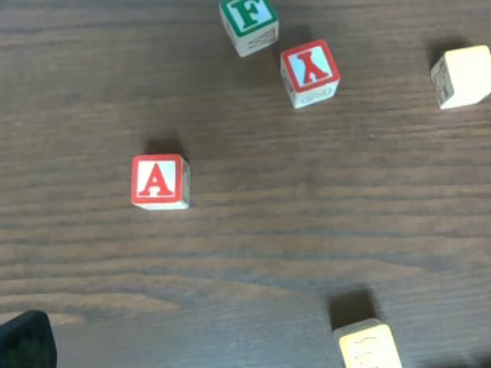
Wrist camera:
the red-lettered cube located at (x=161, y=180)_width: 3.4 centimetres.
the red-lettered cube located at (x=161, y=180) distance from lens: 28.7 centimetres.
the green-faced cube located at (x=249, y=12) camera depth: 30.8 centimetres.
